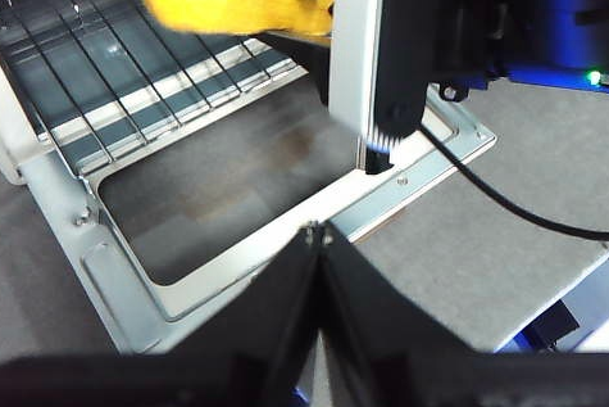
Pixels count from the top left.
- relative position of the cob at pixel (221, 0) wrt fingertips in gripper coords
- left: 3.8 centimetres; up: 3.7 centimetres; forward: 11.8 centimetres
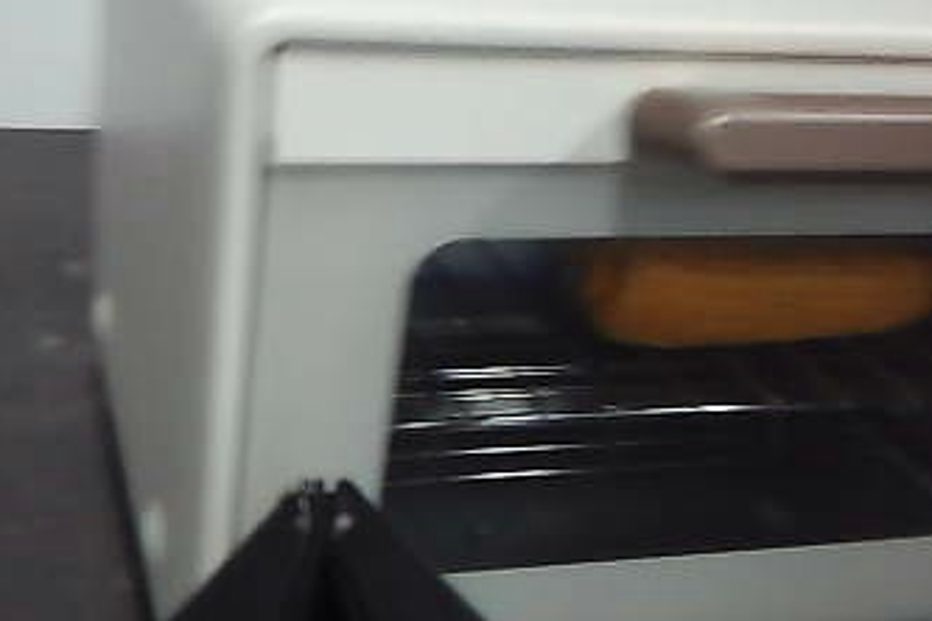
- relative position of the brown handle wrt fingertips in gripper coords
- right: 11.1 centimetres; up: 1.1 centimetres; forward: 13.0 centimetres
